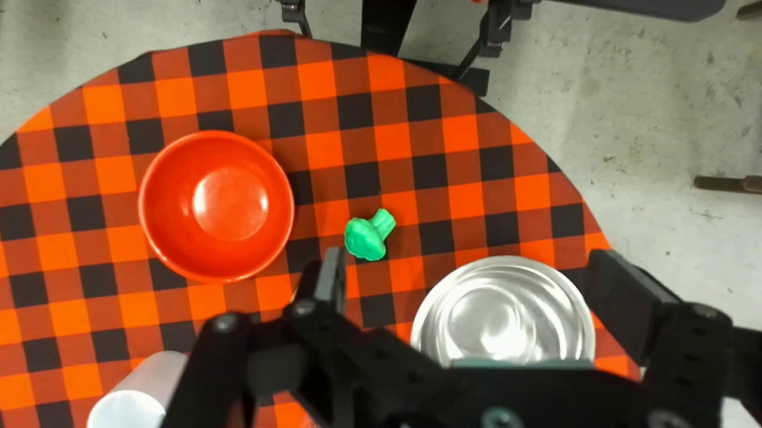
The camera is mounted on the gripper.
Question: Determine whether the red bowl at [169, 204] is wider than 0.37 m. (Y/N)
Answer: N

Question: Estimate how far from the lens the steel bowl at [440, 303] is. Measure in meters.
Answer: 0.476 m

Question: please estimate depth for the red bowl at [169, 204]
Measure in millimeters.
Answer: 484 mm

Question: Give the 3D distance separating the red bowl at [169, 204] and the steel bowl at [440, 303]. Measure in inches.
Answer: 12.5 in

